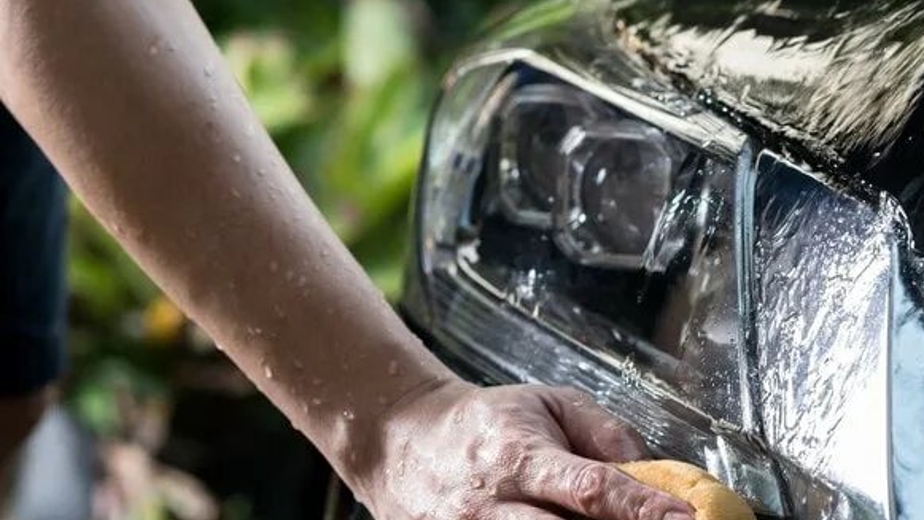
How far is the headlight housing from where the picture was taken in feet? The camera is 5.4 ft from the headlight housing.
